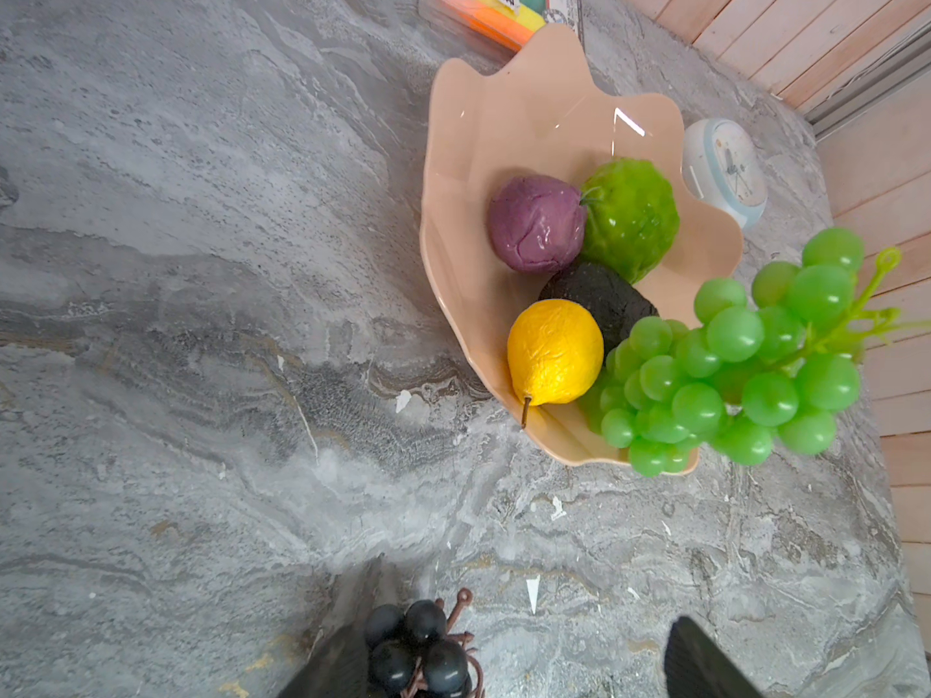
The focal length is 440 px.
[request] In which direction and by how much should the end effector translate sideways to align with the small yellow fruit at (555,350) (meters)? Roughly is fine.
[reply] right by 0.02 meters
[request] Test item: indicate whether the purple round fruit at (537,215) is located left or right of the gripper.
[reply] right
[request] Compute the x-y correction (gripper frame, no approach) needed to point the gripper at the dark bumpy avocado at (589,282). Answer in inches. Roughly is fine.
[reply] right by 2 inches, up by 1 inch
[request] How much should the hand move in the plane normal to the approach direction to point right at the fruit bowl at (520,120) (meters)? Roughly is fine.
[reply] right by 0.01 meters, up by 0.11 meters
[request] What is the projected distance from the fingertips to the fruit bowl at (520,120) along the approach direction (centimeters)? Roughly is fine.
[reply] 25 centimeters
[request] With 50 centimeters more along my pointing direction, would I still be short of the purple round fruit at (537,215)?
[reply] no
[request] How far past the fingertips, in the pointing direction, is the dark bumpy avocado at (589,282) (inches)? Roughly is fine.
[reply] 8 inches
